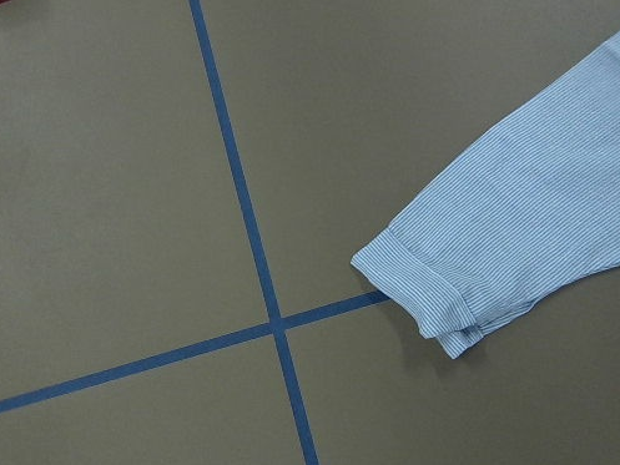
Q1. what depth is the spot at pixel x=230, y=238 at
Reply in plain English.
A1. I'd say 19.7 in.

Q2. depth of the spot at pixel x=388, y=216
Reply in plain English.
A2. It's about 19.1 in away.

Q3. Please report the distance between the lens and the spot at pixel x=548, y=309. Reply in plain English.
A3. 17.7 in or so.

Q4. Let me know the depth of the spot at pixel x=570, y=191. Reply in plain English.
A4. 18.4 in, roughly.

